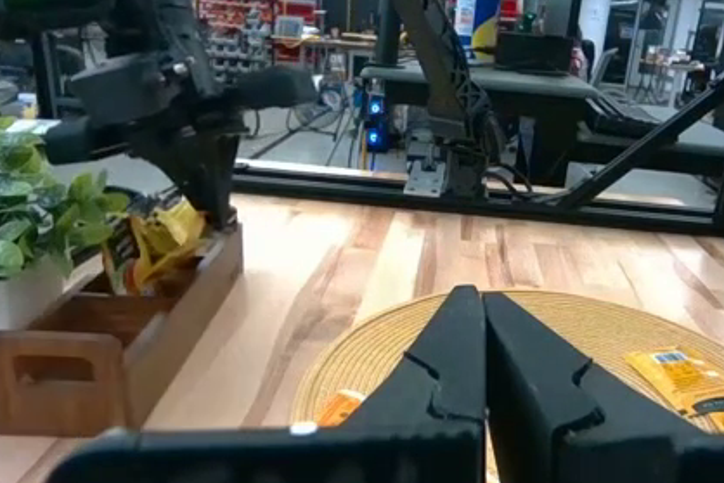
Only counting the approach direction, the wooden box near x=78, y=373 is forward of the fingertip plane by 18.1 centimeters.
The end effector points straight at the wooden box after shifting 22.3 centimeters to the left and 14.4 centimeters down.
